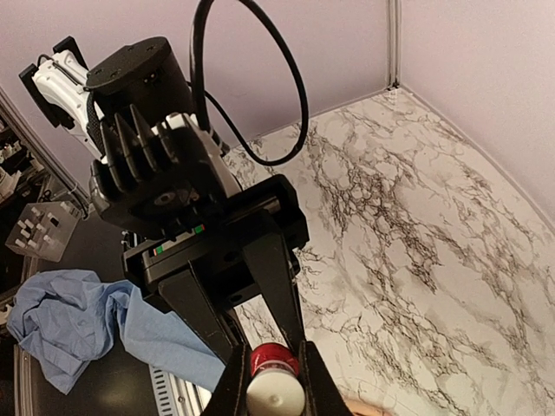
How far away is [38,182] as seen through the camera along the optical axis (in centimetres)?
100.9

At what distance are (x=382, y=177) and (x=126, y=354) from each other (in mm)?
642

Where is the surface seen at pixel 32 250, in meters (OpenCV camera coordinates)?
(-0.679, 0.127, 0.663)

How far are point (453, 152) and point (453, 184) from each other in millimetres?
100

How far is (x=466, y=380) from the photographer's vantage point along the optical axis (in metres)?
0.338

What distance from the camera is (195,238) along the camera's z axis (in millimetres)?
141

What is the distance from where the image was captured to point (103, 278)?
24.01 inches

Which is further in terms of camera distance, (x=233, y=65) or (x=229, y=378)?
(x=233, y=65)

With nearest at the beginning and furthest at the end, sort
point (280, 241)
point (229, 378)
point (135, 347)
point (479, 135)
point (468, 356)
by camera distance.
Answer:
point (229, 378)
point (280, 241)
point (468, 356)
point (135, 347)
point (479, 135)

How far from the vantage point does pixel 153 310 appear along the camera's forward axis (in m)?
0.473

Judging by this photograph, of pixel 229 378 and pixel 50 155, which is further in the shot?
pixel 50 155

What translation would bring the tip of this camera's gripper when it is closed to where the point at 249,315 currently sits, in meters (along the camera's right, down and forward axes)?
(-0.037, 0.137, 0.401)

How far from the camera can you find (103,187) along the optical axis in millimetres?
69

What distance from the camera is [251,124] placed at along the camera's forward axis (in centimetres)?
82.2

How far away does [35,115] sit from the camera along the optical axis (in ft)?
1.847

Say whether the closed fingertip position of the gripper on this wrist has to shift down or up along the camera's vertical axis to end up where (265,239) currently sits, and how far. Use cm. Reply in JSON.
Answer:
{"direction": "up", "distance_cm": 3.6}

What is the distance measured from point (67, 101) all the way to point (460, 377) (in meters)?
0.650

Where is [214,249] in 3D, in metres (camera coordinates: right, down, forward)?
(-0.026, 0.020, 0.137)

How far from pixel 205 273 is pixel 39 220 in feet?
2.904

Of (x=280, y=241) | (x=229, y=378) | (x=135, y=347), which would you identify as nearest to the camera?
(x=229, y=378)

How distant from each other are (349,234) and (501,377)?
0.385 m

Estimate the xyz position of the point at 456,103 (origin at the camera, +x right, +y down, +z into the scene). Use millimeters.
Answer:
(484, -264, 642)

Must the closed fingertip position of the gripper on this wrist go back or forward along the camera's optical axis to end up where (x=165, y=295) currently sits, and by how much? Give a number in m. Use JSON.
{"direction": "forward", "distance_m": 0.035}

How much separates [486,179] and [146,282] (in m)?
0.685

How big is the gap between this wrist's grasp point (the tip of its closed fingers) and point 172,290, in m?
0.059

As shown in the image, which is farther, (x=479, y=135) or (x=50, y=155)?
(x=50, y=155)

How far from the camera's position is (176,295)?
0.420 feet
